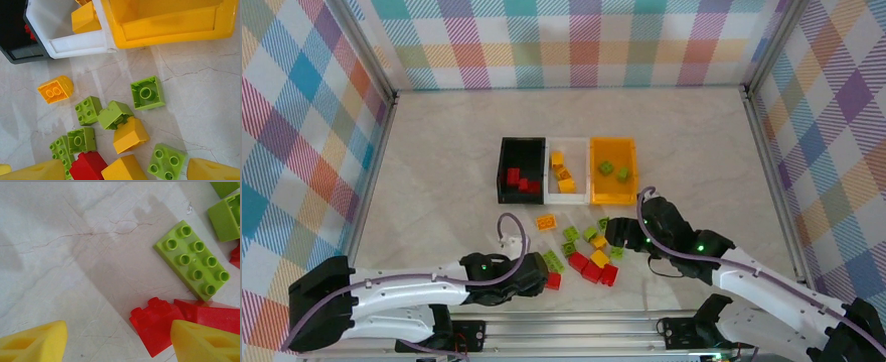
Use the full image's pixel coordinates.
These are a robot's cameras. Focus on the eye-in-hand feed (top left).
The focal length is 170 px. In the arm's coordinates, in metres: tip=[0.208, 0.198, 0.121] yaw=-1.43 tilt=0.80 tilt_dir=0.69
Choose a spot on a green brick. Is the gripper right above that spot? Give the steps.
Green brick: pixel (167, 161)
Spot straight below the gripper: (167, 153)
Gap right in the image ≈ -0.001 m
Gap up in the image ≈ -0.008 m
Image right, in the arm's axes = (cos(yaw), sin(yaw)) = (cos(-1.43), sin(-1.43)) = (0.140, -0.990)
Image up, in the arm's axes = (-sin(yaw), cos(yaw)) = (0.990, 0.140)
Move = gap right * image right + gap up * image up = -0.001 * (0.140, -0.990) + (-0.008) * (0.990, 0.140) = (-0.008, 0.000) m
Goal = tip + move = (0.208, 0.198) + (-0.008, 0.000) = (0.200, 0.198) m
Length of the move = sqrt((-0.008)^2 + 0.000^2) = 0.008 m
Lined up (within 0.02 m)? 0.008 < 0.02, so yes
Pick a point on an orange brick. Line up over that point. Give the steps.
Orange brick: pixel (55, 89)
Spot straight below the gripper: (167, 153)
Gap right in the image ≈ -0.166 m
Gap up in the image ≈ 0.090 m
Image right, in the arm's axes = (cos(yaw), sin(yaw)) = (cos(-1.43), sin(-1.43)) = (0.140, -0.990)
Image up, in the arm's axes = (-sin(yaw), cos(yaw)) = (0.990, 0.140)
Move = gap right * image right + gap up * image up = -0.166 * (0.140, -0.990) + 0.090 * (0.990, 0.140) = (0.066, 0.177) m
Goal = tip + move = (0.208, 0.198) + (0.066, 0.177) = (0.274, 0.375) m
Length of the move = sqrt(0.066^2 + 0.177^2) = 0.189 m
Lined up before moving (within 0.02 m)? 0.189 >= 0.02, so no
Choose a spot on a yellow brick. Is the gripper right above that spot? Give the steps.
Yellow brick: pixel (126, 178)
Spot straight below the gripper: (167, 153)
Gap right in the image ≈ -0.042 m
Gap up in the image ≈ -0.026 m
Image right, in the arm's axes = (cos(yaw), sin(yaw)) = (cos(-1.43), sin(-1.43)) = (0.140, -0.990)
Image up, in the arm's axes = (-sin(yaw), cos(yaw)) = (0.990, 0.140)
Move = gap right * image right + gap up * image up = -0.042 * (0.140, -0.990) + (-0.026) * (0.990, 0.140) = (-0.032, 0.038) m
Goal = tip + move = (0.208, 0.198) + (-0.032, 0.038) = (0.176, 0.236) m
Length of the move = sqrt((-0.032)^2 + 0.038^2) = 0.050 m
Lined up (within 0.02 m)? 0.050 >= 0.02, so no
